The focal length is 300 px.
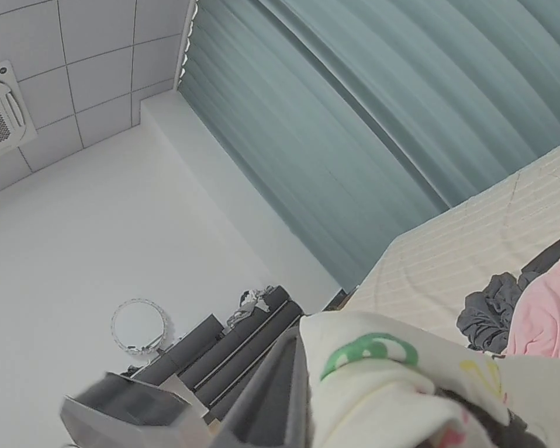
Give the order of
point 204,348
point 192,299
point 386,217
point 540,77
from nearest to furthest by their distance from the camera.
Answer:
point 540,77, point 386,217, point 204,348, point 192,299

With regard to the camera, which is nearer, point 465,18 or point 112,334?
point 465,18

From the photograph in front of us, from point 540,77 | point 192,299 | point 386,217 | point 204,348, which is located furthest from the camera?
point 192,299

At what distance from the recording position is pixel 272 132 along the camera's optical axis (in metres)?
2.490

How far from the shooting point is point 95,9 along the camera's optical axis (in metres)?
1.667

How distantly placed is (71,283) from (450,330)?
2.961 metres

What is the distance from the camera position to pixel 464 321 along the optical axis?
568 mm

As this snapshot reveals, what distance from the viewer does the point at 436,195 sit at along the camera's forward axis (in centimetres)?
173.2

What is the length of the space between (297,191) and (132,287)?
1.763 metres

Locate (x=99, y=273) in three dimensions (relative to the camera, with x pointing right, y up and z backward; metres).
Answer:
(-1.675, -0.493, -2.628)

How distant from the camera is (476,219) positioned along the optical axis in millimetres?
1037

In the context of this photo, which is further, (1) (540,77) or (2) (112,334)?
(2) (112,334)

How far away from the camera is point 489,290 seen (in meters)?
0.646

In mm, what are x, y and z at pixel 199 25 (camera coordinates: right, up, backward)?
(-786, 1777, -2370)

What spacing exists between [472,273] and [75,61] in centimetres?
287.2

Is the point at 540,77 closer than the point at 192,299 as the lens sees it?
Yes

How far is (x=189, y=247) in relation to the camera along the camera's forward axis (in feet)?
9.901

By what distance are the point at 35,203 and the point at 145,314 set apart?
1.548m

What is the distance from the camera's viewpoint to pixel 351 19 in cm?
143.7

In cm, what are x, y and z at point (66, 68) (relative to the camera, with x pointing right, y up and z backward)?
(-174.5, 116.4, -194.4)

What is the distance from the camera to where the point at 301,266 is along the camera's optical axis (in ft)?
9.939

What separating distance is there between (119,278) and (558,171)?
3.160 metres

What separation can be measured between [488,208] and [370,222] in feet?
4.154
